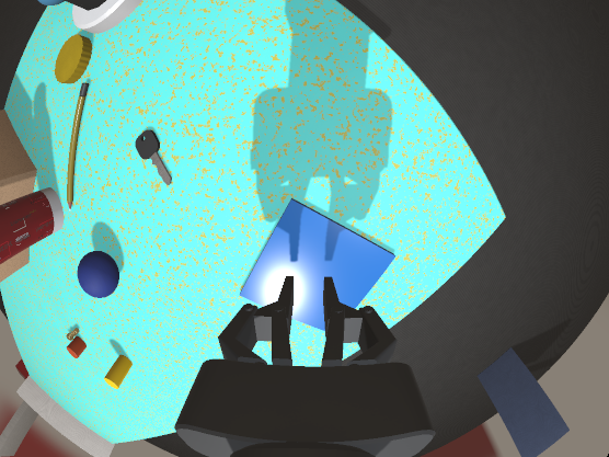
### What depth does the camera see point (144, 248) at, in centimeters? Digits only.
17.2

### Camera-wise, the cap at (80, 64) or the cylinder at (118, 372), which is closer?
cap

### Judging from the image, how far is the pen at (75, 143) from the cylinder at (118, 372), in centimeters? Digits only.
27.3

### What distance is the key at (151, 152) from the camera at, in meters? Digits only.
0.142

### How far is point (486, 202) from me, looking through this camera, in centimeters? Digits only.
16.1

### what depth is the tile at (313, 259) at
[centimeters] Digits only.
17.0

